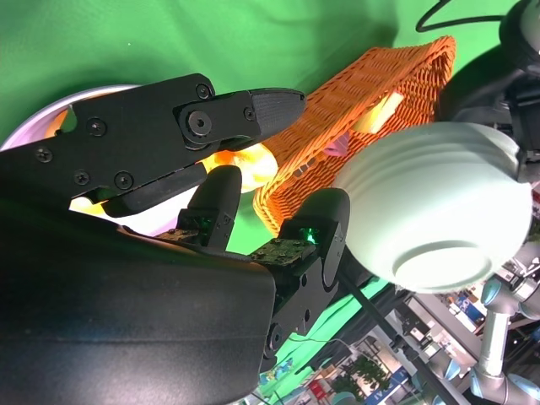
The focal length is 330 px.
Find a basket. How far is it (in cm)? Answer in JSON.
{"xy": [415, 72], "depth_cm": 32.9}
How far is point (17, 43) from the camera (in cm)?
20.4
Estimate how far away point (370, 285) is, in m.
0.94
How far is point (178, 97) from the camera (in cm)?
7.9
